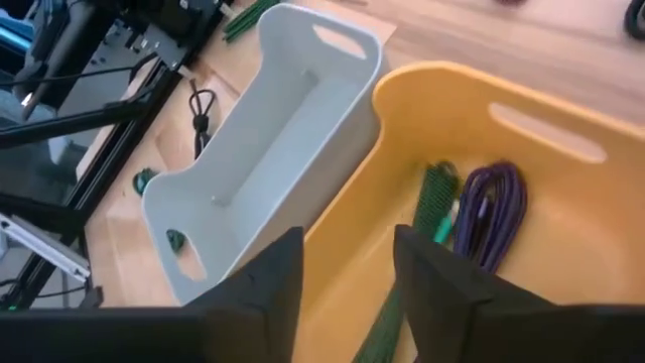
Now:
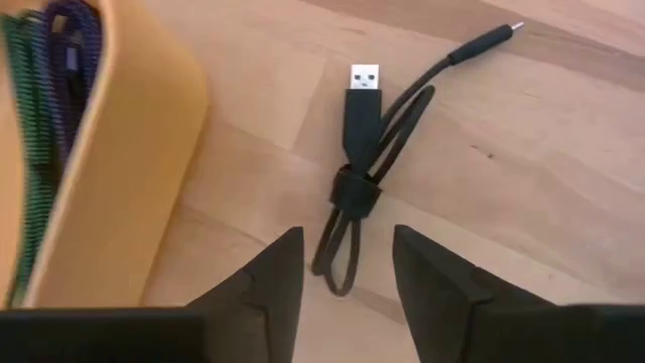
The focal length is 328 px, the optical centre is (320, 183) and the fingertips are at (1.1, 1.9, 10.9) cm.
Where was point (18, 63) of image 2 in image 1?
[425, 193]
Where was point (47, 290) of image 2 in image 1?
out of view
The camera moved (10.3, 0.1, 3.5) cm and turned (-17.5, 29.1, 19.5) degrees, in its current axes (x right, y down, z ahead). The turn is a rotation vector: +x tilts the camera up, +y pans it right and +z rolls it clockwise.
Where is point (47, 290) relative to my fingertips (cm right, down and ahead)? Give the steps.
Match in image 1: out of view, so can't triangulate
Depth by eye ~ 9.2 cm
Right of the camera = (x - centre x) * depth / focal length = (47 - 320) * 9.2 / 328 = -7.7 cm
Down from the camera = (y - centre y) * depth / focal length = (290 - 183) * 9.2 / 328 = 3.0 cm
From the fingertips = (right, down, depth) - fingertips = (-7.7, 3.0, 9.2) - (1.1, 1.9, 10.9) = (-8.8, 1.1, -1.7) cm
Between the fingers? no
